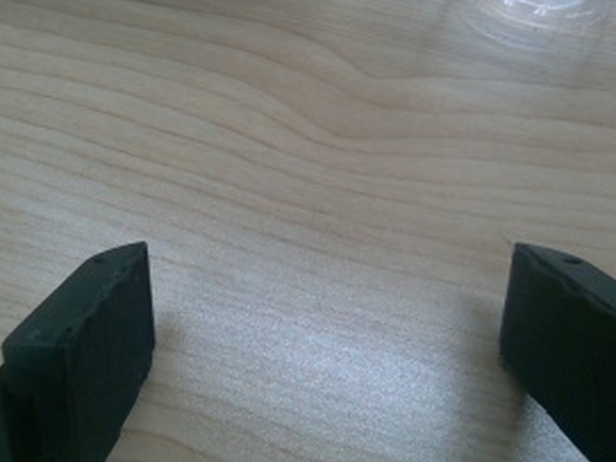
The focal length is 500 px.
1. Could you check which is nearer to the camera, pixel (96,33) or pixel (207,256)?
The nearer one is pixel (207,256).
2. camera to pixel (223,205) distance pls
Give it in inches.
It's roughly 4.8 inches from the lens.
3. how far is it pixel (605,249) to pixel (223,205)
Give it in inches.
Estimated: 3.6 inches.
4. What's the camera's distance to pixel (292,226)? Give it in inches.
Estimated at 4.7 inches.
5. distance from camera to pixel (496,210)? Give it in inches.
Maybe 4.9 inches.
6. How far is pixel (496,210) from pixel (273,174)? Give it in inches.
Approximately 2.2 inches.
